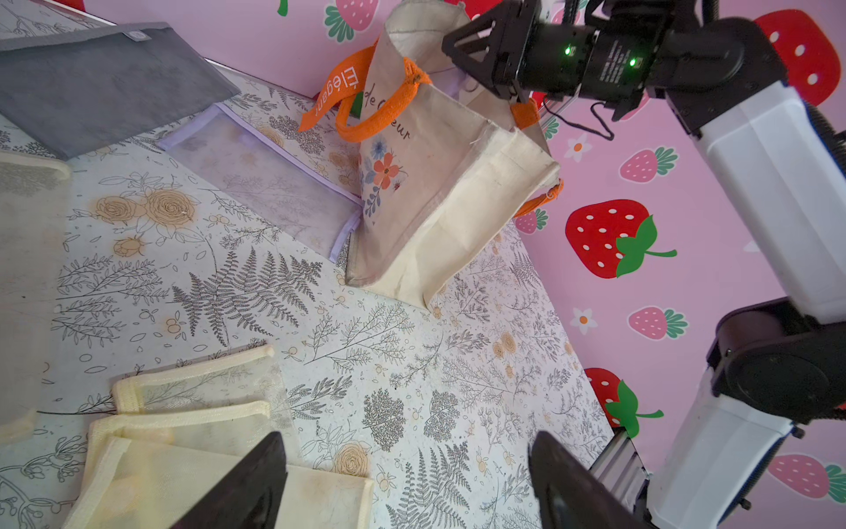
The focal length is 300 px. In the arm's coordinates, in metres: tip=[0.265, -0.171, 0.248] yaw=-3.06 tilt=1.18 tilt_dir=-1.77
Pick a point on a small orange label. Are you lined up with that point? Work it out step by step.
Small orange label: pixel (345, 83)
Where the gripper would land if lowered straight down: (257, 481)
Error right in the picture ~ -0.035 m, after correcting for the viewing angle (in raw pixels, the point is right of the landing spot)
Error up in the picture ~ 0.389 m
Picture right, in the arm's axes = (cos(yaw), sin(yaw)) = (cos(-3.06), sin(-3.06)) = (-0.997, -0.082)
Picture up, in the arm's axes = (-sin(yaw), cos(yaw)) = (0.082, -0.997)
Move = error right * picture right + error up * picture up = -0.035 * (-0.997, -0.082) + 0.389 * (0.082, -0.997) = (0.067, -0.385) m
Target = tip + move = (0.265, -0.171) + (0.067, -0.385) = (0.332, -0.556) m
Length of the move = sqrt(0.067**2 + (-0.385)**2) = 0.391 m
Lined up (within 0.02 m)? 0.391 >= 0.02, so no
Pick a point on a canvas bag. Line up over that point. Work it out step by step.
Canvas bag: pixel (454, 169)
Where the gripper would land if lowered straight down: (257, 481)
Error right in the picture ~ 0.075 m
Error up in the picture ~ 0.234 m
Picture right, in the arm's axes = (cos(yaw), sin(yaw)) = (cos(-3.06), sin(-3.06)) = (-0.997, -0.082)
Picture up, in the arm's axes = (-sin(yaw), cos(yaw)) = (0.082, -0.997)
Move = error right * picture right + error up * picture up = 0.075 * (-0.997, -0.082) + 0.234 * (0.082, -0.997) = (-0.056, -0.239) m
Target = tip + move = (0.265, -0.171) + (-0.056, -0.239) = (0.209, -0.410) m
Length of the move = sqrt((-0.056)**2 + (-0.239)**2) = 0.245 m
Lined up to begin with (within 0.02 m)? 0.245 >= 0.02, so no
